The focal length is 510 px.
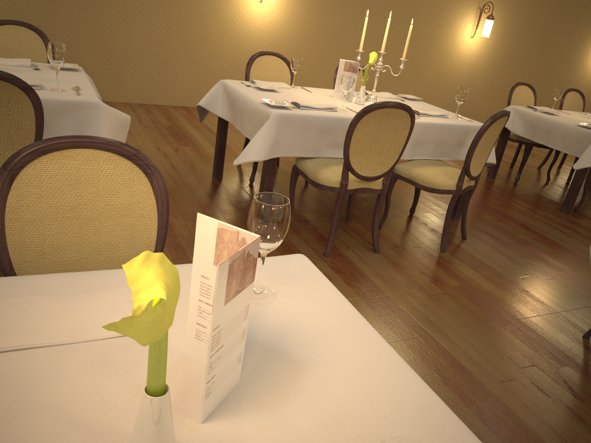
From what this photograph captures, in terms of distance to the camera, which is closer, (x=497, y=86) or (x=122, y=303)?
(x=122, y=303)

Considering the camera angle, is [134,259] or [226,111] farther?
[226,111]

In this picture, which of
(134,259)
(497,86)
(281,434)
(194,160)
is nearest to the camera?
(134,259)

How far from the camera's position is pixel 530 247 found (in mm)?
3730

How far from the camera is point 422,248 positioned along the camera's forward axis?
3.39 metres

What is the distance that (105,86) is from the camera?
5672 millimetres

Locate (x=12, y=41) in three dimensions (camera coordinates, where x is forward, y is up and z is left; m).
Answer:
(3.34, 1.17, 1.85)

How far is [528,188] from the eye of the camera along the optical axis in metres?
5.20

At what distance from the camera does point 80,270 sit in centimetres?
136

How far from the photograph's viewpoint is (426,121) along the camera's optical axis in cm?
347

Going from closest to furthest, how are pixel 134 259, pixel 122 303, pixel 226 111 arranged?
pixel 134 259
pixel 122 303
pixel 226 111

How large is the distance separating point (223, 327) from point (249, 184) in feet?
10.8

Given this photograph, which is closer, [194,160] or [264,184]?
[264,184]

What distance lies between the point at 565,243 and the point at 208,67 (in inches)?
168

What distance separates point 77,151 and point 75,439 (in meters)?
0.81

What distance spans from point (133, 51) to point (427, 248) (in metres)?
4.05

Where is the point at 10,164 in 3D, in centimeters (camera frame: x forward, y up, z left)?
(123, 14, 68)

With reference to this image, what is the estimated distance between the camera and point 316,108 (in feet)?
10.5

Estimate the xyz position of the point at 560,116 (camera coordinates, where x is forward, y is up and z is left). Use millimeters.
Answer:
(4930, 1015, -2555)

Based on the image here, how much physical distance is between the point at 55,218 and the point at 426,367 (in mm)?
1634

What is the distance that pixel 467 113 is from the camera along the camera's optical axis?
8.13 meters

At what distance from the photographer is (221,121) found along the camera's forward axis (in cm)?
380

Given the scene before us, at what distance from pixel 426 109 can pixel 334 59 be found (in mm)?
3078
